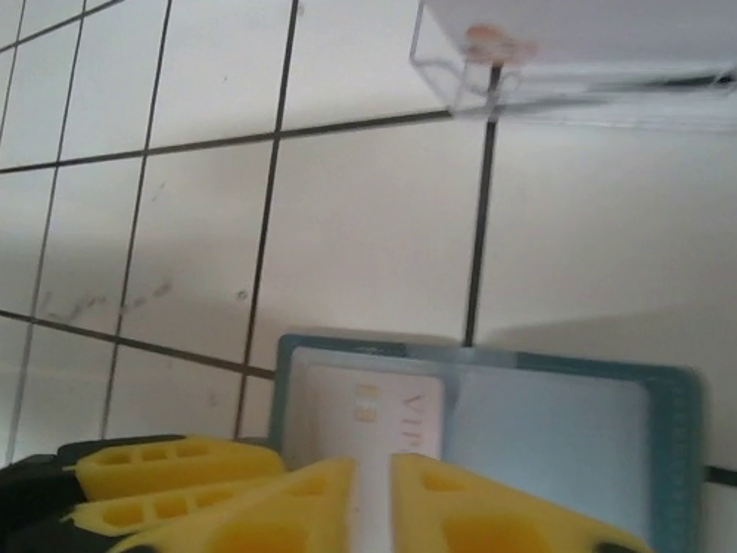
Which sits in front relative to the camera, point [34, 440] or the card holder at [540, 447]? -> The card holder at [540, 447].
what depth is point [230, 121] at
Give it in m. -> ~0.268 m.
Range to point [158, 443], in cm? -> ~19.3 cm.
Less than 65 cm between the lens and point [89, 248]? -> Yes.
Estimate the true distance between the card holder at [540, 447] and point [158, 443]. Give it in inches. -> ~4.8 in.
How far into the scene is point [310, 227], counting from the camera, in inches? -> ~9.1 in.
